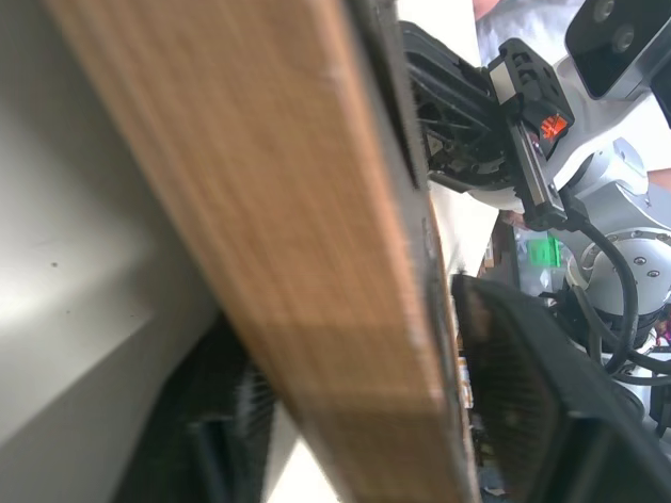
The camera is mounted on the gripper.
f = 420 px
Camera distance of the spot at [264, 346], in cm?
The camera sees the spot at [264, 346] at a depth of 6.4 cm.
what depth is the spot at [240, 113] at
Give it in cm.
Measured from the camera, the spot at [240, 113] is 5.2 cm away.
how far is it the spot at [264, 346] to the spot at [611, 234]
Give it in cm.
The vector from the spot at [264, 346] to the spot at [611, 234] has a length of 23.1 cm.
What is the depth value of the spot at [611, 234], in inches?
Along the camera's viewing axis, the spot at [611, 234] is 9.0 in out.
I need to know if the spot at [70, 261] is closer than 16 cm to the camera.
yes
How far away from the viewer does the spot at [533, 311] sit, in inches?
The estimated depth of the spot at [533, 311] from the camera is 3.0 in.
